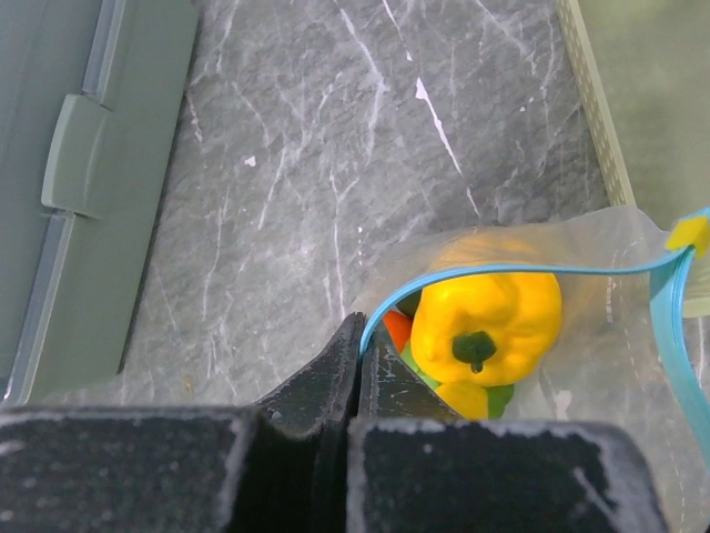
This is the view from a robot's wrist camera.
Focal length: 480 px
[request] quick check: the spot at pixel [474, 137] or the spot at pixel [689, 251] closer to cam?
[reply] spot at pixel [689, 251]
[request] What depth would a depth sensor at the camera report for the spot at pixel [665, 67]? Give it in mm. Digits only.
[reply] 363
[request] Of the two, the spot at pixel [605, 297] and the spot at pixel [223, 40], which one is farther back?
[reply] spot at pixel [223, 40]
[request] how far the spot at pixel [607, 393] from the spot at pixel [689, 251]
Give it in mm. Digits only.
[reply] 243
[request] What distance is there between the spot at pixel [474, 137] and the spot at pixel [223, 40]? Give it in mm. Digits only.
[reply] 288
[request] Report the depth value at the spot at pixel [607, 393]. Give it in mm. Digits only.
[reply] 350
